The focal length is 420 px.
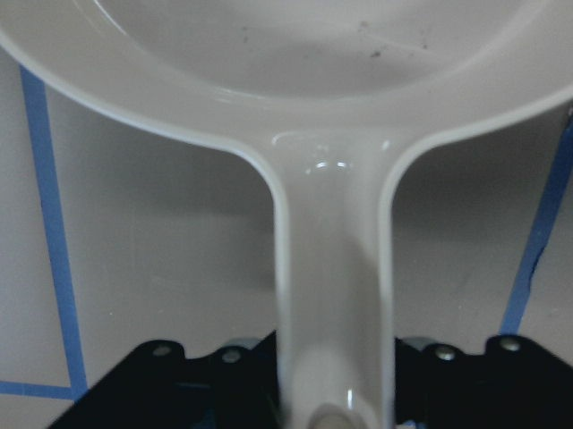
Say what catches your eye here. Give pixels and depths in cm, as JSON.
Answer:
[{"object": "beige dustpan", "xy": [332, 269], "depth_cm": 15.2}]

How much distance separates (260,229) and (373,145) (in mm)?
78

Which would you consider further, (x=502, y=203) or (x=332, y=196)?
(x=502, y=203)

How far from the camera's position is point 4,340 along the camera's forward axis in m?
0.23

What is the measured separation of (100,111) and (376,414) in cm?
12.5

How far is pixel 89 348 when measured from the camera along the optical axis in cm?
23.4

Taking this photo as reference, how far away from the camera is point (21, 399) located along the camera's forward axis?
249 millimetres

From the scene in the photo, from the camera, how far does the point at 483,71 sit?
0.16 m

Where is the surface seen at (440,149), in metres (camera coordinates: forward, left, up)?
(0.190, -0.066, 0.029)

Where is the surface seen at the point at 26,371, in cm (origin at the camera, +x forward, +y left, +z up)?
(24.1, 15.5, -9.2)

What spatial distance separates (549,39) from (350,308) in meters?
0.12

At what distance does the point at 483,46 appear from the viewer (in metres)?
0.17

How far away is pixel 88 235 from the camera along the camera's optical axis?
0.21 meters

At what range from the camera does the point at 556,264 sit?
20.8 centimetres

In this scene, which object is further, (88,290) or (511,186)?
(88,290)

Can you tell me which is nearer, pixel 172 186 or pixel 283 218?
pixel 283 218

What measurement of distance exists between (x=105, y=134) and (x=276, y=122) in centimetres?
8.3

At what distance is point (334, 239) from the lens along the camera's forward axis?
0.502ft
